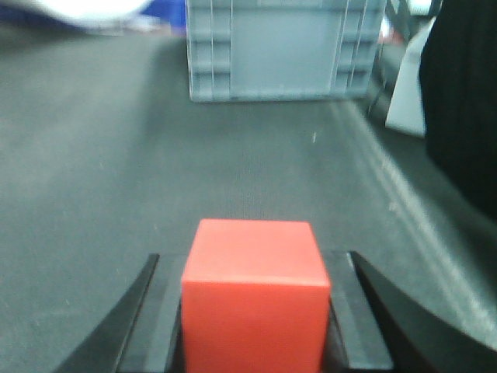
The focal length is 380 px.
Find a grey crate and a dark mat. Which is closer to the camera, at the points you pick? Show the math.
Grey crate: at (283, 50), depth ≈ 76.9 cm
Dark mat: at (102, 195), depth ≈ 52.0 cm
Compare the depths: 52.0 < 76.9
Closer to the camera: dark mat
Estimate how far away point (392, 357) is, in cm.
7.3
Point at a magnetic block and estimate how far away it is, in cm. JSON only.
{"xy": [255, 311], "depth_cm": 9.2}
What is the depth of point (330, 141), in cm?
67.3
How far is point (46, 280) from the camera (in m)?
0.394
